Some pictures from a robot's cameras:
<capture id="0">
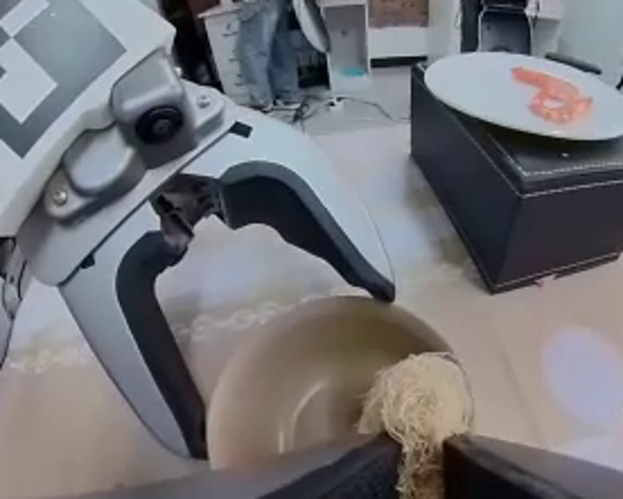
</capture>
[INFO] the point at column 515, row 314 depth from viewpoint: 0.20 metres
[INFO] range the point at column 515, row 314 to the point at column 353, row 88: 2.82 metres
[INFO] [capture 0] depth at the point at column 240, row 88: 2.53 metres
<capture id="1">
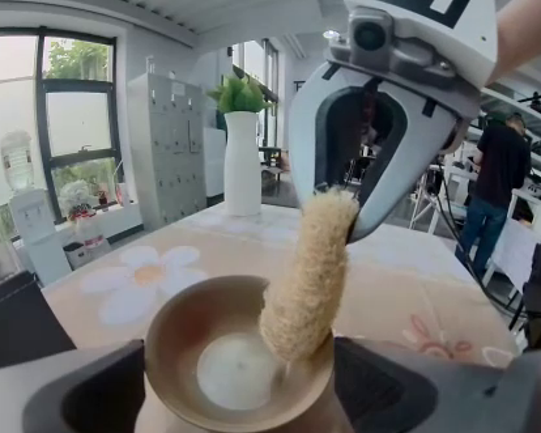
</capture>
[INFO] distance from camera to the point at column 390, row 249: 0.34 metres
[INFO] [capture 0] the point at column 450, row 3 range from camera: 2.12 metres
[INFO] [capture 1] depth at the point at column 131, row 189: 2.23 metres
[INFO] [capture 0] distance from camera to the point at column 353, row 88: 2.67 metres
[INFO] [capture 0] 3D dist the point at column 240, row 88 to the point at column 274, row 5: 0.67 metres
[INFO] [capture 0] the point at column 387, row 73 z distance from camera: 2.81 metres
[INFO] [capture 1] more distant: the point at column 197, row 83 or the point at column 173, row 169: The point at column 197, row 83
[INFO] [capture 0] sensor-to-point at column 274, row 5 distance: 2.04 metres
